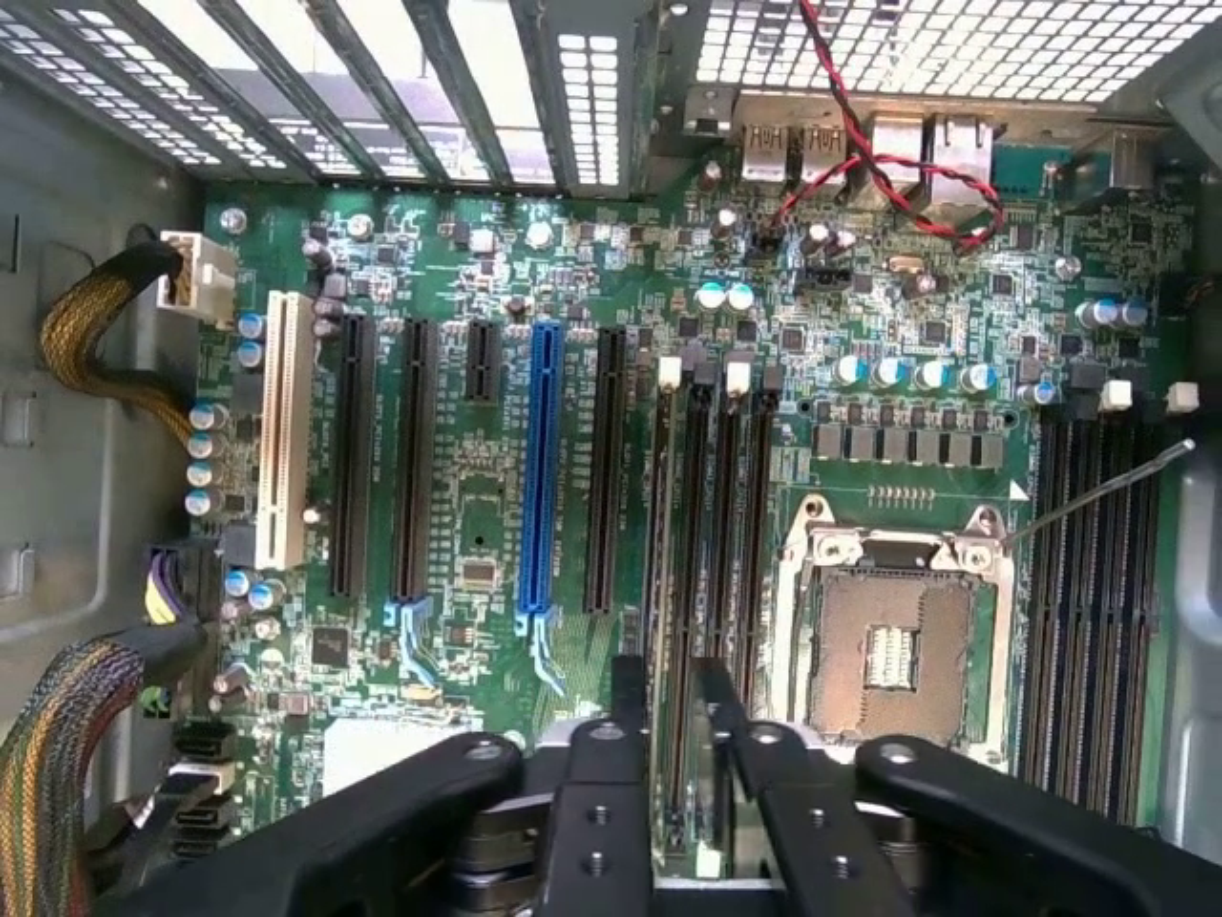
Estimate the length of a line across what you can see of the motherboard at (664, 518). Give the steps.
Physical size ≈ 31.5 cm
Opposite edges: (208, 537), (1171, 497)
Apparent size = √((1171 - 208)² + (537 - 497)²) = 964 px
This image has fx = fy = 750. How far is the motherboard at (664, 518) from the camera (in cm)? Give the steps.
Depth = focal length × physical size / apparent size = 750 × 31.5 / 964 = 24.5 cm
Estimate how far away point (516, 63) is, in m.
0.163
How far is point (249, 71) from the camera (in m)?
0.172
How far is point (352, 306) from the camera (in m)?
0.244
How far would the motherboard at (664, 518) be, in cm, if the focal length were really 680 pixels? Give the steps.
Depth = focal length × physical size / apparent size = 680 × 31.5 / 964 = 22.2 cm
